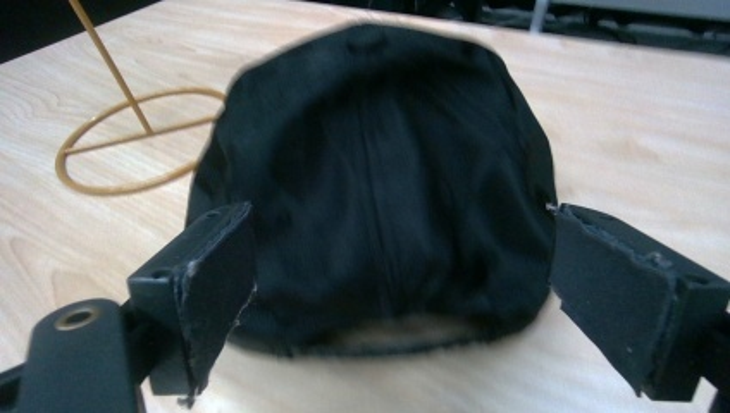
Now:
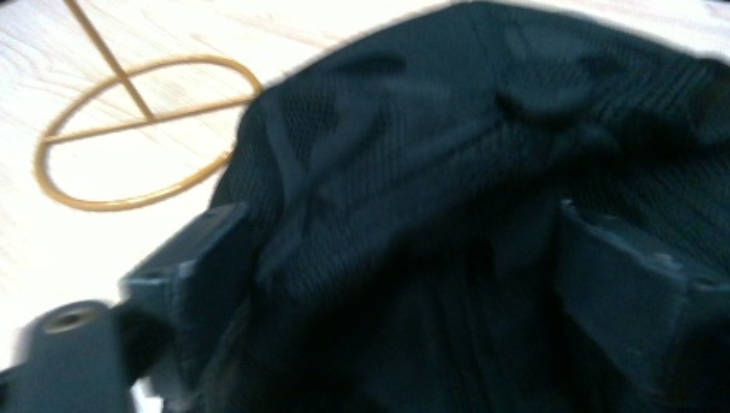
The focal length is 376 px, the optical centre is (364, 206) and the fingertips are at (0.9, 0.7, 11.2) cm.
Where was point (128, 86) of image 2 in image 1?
[134, 106]
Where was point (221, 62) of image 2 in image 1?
[201, 92]
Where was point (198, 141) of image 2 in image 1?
[188, 145]
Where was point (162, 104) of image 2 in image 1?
[157, 122]
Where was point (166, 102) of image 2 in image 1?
[160, 121]
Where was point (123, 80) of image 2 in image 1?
[130, 102]
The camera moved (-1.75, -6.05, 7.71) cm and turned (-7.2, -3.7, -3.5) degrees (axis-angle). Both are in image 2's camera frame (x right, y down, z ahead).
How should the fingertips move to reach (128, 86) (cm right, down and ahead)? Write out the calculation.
In image 1: (134, 106)
Lens distortion: small
Without the rotation = (134, 106) rotated by (7.2, 3.7, 3.5) degrees = (165, 45)
Disparity in y = 45 - 86 = -41 px
Pixels from centre = 45 - 206 = -161 px
Depth = (focal length · move down - pixels from centre · move ahead) / disparity = (376 · (-6.05) - (-161) · 7.71) / (-41) = (-2274.8 - (-1241.31)) / (-41) = -1033.49 / (-41) = 25.2 cm
Right of the camera ≈ -16.0 cm
Down from the camera ≈ -8.1 cm
Offset = (right, down, depth) - fingertips = (-16.0, -8.1, 25.2) - (0.9, 0.7, 11.2) = (-16.9, -8.8, 14.0) cm
Between the fingers? no
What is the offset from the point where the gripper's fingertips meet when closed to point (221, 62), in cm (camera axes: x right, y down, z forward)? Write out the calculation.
In image 1: (201, 92)
Lens distortion: small
Without the rotation = (201, 92) rotated by (7.2, 3.7, 3.5) degrees = (231, 32)
Disparity in y = 32 - 62 = -30 px
Pixels from centre = 32 - 206 = -174 px
Depth = (focal length · move down - pixels from centre · move ahead) / disparity = (376 · (-6.05) - (-174) · 7.71) / (-30) = (-2274.8 - (-1341.54)) / (-30) = -933.26 / (-30) = 31.1 cm
Right of the camera = (x - centre x) · depth / focal length = (221 - 364) · 31.1 / 376 = -11.8 cm
Down from the camera = (y - centre y) · depth / focal length = (62 - 206) · 31.1 / 376 = -11.9 cm
Offset = (right, down, depth) - fingertips = (-11.8, -11.9, 31.1) - (0.9, 0.7, 11.2) = (-12.7, -12.6, 19.9) cm
Between the fingers? no
